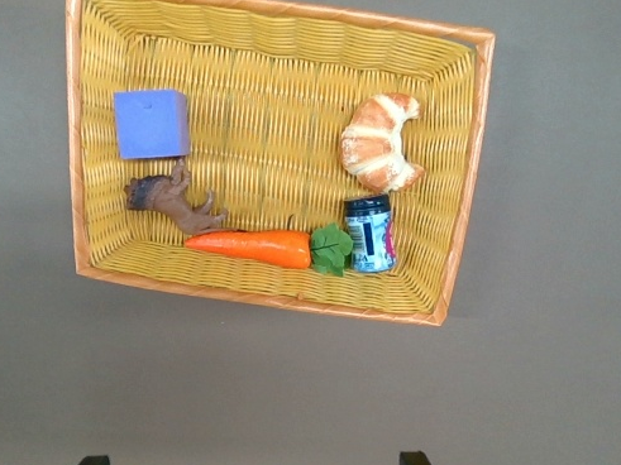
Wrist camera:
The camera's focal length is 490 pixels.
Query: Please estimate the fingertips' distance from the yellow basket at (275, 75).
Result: 44.6 centimetres.
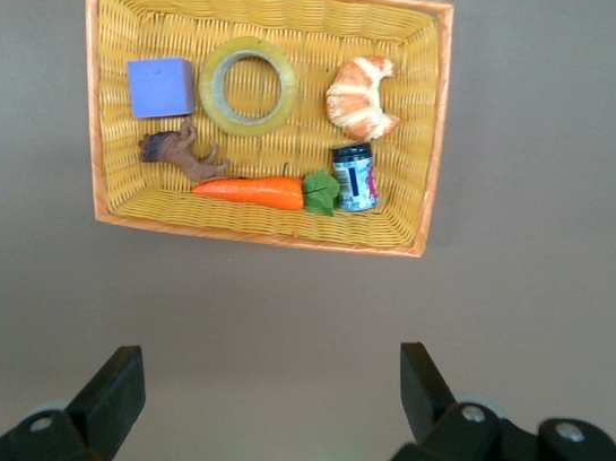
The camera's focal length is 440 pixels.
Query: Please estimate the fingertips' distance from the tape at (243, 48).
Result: 39.6 centimetres.
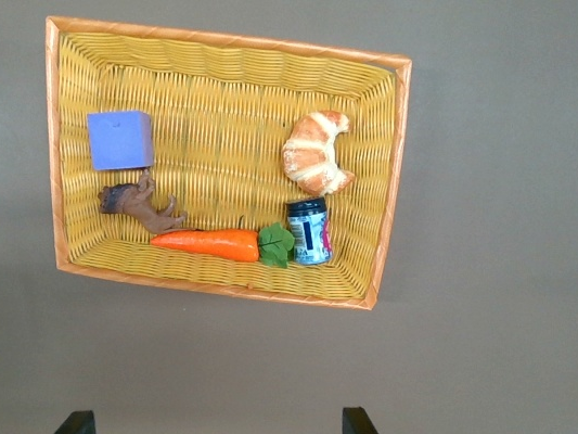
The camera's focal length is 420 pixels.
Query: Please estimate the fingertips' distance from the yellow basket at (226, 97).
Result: 43.8 centimetres.
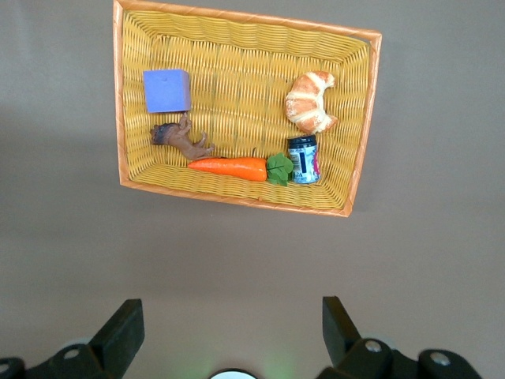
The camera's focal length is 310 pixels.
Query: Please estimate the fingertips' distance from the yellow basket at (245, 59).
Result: 44.5 centimetres.
